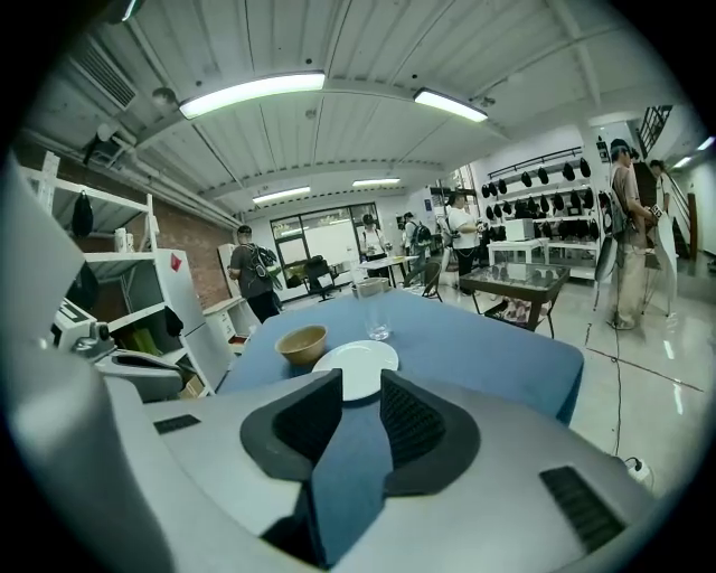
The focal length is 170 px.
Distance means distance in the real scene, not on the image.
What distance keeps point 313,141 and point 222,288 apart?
11.094ft

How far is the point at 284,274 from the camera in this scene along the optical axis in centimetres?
497.3

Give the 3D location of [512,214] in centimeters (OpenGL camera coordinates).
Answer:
(272.5, 133.7, -228.7)

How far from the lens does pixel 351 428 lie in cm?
18.0

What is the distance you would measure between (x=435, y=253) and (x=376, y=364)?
6.351 meters

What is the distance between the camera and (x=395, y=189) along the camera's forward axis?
17.415 feet

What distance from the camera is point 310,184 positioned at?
3.701 metres

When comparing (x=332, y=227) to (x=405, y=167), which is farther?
(x=332, y=227)

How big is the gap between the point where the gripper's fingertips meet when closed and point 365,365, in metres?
0.206

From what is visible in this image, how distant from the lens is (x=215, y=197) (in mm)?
2422

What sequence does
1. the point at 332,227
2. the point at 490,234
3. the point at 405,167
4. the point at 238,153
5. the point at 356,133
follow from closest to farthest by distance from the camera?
the point at 238,153
the point at 356,133
the point at 490,234
the point at 405,167
the point at 332,227

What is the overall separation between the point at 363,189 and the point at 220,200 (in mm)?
3957

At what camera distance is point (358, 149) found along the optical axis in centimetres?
267.1

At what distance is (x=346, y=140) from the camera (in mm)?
2316

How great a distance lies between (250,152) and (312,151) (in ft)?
3.445

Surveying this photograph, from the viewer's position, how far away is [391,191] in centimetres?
527.3

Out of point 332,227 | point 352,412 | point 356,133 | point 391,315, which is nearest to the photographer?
point 352,412

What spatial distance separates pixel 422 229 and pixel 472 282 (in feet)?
7.274

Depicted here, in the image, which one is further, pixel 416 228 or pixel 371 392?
pixel 416 228

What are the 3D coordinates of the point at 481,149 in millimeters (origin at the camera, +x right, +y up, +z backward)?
(2704, 3128, -2667)

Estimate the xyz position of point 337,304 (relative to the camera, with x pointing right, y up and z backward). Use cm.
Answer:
(-10.5, -7.2, -74.3)

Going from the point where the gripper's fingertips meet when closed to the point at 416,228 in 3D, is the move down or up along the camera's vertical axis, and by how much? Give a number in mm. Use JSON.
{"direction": "up", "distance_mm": 1183}

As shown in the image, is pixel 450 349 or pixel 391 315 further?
pixel 391 315

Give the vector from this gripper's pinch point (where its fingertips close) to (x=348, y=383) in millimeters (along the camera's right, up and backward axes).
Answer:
(-14, -102, -150)

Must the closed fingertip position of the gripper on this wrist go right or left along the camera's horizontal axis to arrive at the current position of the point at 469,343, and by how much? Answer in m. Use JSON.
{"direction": "right", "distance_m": 0.214}

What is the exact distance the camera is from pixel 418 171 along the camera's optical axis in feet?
13.007

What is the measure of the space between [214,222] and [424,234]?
4694 mm
